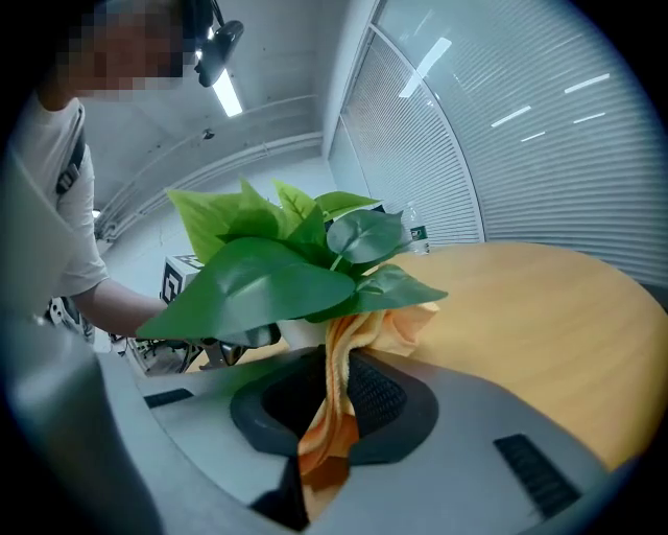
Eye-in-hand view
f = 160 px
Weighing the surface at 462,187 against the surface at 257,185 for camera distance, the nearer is the surface at 462,187.
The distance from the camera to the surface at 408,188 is 39.8 in.
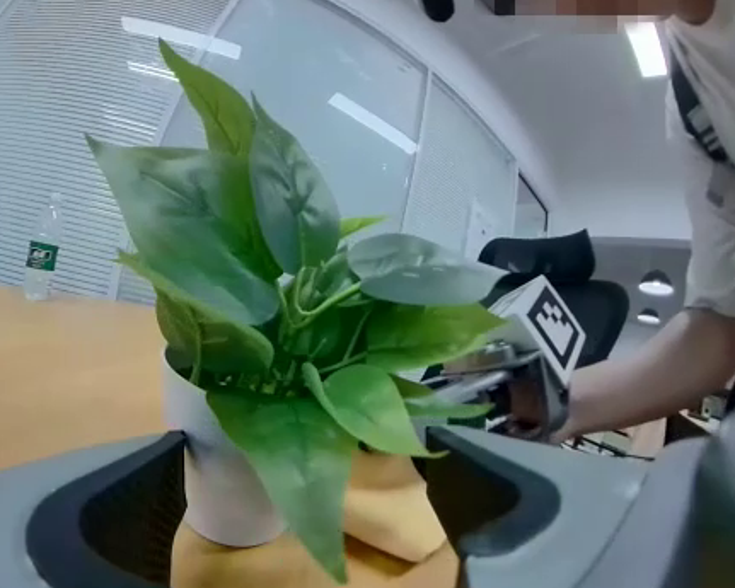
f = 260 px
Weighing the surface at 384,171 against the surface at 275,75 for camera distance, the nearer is the surface at 275,75.
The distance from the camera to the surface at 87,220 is 20.0 in.
